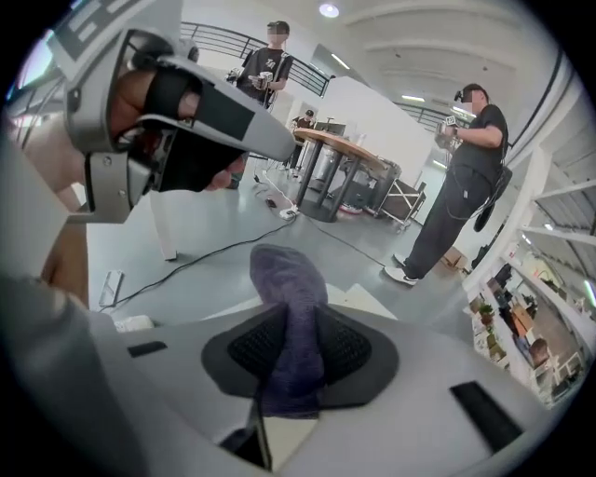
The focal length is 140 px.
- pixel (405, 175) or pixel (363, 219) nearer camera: Pixel (363, 219).
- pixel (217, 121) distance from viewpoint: 0.06 meters.
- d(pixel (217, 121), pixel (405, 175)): 3.52 meters.
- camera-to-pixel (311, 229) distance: 1.22 meters.
